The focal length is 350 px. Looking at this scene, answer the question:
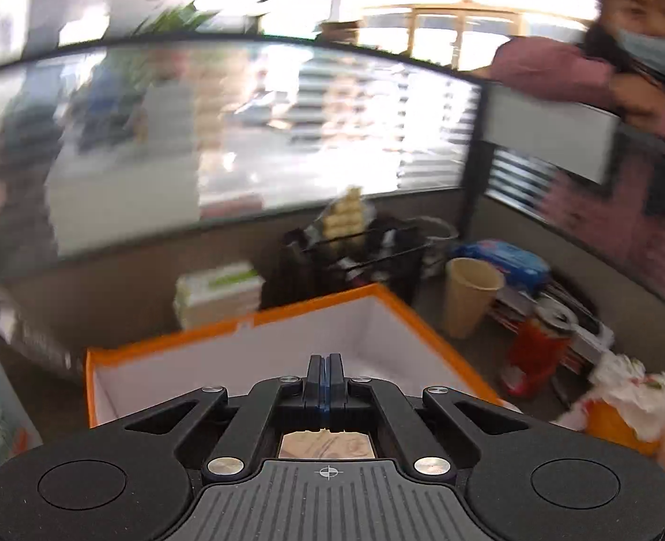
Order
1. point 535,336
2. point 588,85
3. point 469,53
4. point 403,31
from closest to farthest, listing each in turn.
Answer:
point 535,336 < point 588,85 < point 469,53 < point 403,31

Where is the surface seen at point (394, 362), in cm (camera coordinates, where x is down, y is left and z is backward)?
(9.3, -6.3, -34.8)

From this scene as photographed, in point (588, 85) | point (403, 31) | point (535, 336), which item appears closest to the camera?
point (535, 336)

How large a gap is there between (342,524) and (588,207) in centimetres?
60.6

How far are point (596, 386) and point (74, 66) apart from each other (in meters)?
0.627

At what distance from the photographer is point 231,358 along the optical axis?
0.984ft

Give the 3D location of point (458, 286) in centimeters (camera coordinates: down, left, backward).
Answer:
(1.9, -15.5, -41.5)

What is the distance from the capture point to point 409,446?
0.066 m

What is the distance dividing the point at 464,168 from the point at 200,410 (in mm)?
641

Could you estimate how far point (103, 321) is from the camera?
1.117 ft

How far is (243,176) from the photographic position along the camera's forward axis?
0.380 m

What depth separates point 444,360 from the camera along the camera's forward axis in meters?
0.285

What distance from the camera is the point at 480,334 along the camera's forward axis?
0.462m

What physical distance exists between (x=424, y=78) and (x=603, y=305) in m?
0.460

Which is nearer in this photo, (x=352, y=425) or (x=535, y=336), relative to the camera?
(x=352, y=425)

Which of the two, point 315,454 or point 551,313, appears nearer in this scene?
point 315,454

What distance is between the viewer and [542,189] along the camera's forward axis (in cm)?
52.4

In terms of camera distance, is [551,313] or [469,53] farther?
[469,53]

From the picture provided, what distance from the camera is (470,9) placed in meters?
3.095

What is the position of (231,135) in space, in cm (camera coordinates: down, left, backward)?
(-14.5, 10.8, -34.7)

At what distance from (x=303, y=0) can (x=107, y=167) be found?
5208 millimetres

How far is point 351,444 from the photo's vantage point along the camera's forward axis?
0.273 meters

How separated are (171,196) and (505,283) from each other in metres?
0.478
